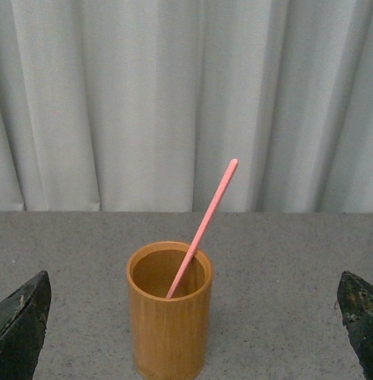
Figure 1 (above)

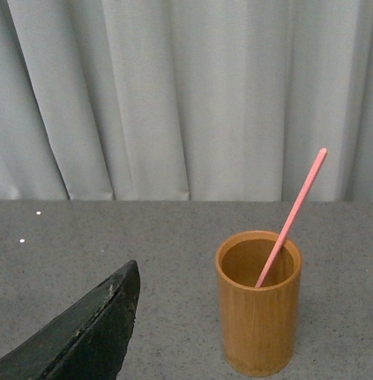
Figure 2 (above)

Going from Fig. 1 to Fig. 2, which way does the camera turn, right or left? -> left
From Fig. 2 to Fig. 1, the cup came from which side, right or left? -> right
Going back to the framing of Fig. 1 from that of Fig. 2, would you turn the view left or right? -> right
